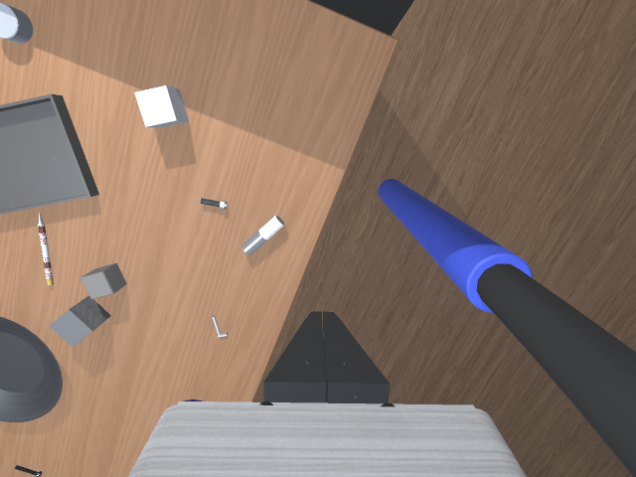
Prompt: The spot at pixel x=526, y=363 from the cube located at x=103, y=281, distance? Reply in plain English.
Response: Approximately 161.6 centimetres.

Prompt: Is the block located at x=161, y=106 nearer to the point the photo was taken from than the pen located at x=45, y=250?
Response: yes

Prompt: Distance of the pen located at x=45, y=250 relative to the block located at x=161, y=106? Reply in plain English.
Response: approx 28.1 centimetres

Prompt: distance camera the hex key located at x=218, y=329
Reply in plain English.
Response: It's about 51.6 centimetres away.

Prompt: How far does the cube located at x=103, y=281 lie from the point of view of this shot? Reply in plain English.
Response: It's 46.2 centimetres away.

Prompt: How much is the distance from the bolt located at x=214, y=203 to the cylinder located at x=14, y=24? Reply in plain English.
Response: Just about 29.1 centimetres.

